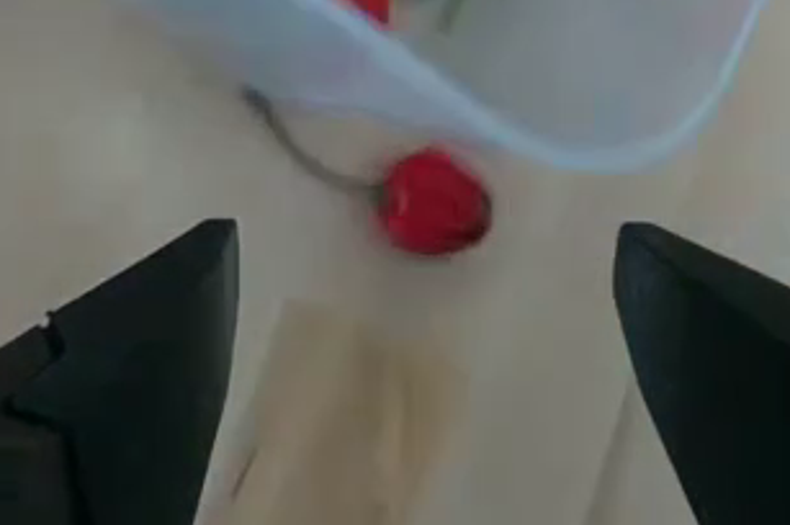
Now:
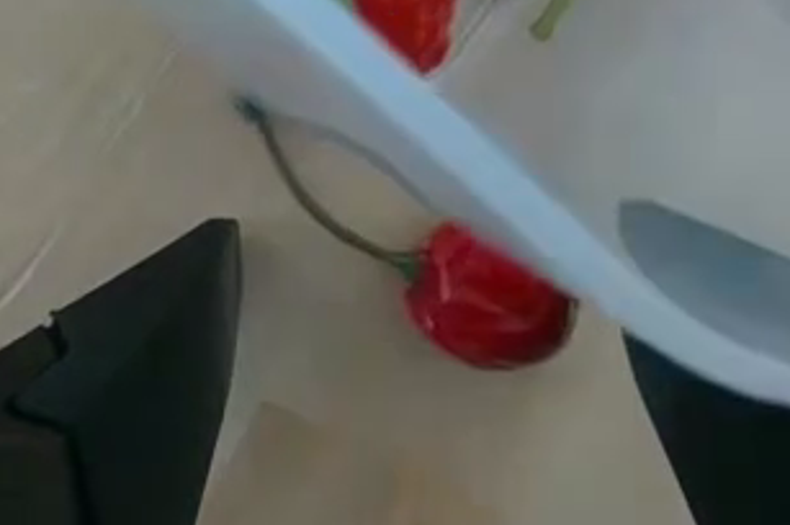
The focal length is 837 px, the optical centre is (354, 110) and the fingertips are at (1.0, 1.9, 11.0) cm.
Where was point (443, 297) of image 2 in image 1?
[402, 212]
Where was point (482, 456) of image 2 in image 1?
[445, 326]
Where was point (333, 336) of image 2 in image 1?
[327, 252]
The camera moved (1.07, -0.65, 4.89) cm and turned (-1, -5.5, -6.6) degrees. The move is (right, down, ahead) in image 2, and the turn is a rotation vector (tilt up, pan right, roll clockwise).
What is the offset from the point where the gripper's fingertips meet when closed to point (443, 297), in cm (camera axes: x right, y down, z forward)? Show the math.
Same point in image 1: (402, 212)
Lens distortion: small
Without the rotation = (402, 212) rotated by (1, 5.5, 6.6) degrees = (472, 208)
Shift in y = 208 - 297 = -89 px
Pixels from centre = 208 - 110 = 98 px
Depth = (focal length * move down - pixels from centre * move ahead) / shift = (837 * (-0.65) - 98 * 4.89) / (-89) = (-544.05 - 479.22) / (-89) = -1023.27 / (-89) = 11.5 cm
Right of the camera = (x - centre x) * depth / focal length = (443 - 354) * 11.5 / 837 = 1.2 cm
Down from the camera = (y - centre y) * depth / focal length = (297 - 110) * 11.5 / 837 = 2.6 cm
From the fingertips = (right, down, depth) - fingertips = (1.2, 2.6, 11.5) - (1.0, 1.9, 11.0) = (0.2, 0.7, 0.5) cm
If I closed now, would that point be between the fingertips? yes
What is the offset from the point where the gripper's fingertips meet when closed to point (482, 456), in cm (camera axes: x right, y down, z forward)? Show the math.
Same point in image 1: (445, 326)
Lens distortion: small
Without the rotation = (445, 326) rotated by (1, 5.5, 6.6) degrees = (502, 327)
Shift in y = 327 - 456 = -129 px
Pixels from centre = 327 - 110 = 217 px
Depth = (focal length * move down - pixels from centre * move ahead) / shift = (837 * (-0.65) - 217 * 4.89) / (-129) = (-544.05 - 1061.13) / (-129) = -1605.18 / (-129) = 12.4 cm
Right of the camera = (x - centre x) * depth / focal length = (482 - 354) * 12.4 / 837 = 1.9 cm
Down from the camera = (y - centre y) * depth / focal length = (456 - 110) * 12.4 / 837 = 5.1 cm
From the fingertips = (right, down, depth) - fingertips = (1.9, 5.1, 12.4) - (1.0, 1.9, 11.0) = (0.9, 3.2, 1.4) cm
If I closed now, would that point be between the fingertips? no
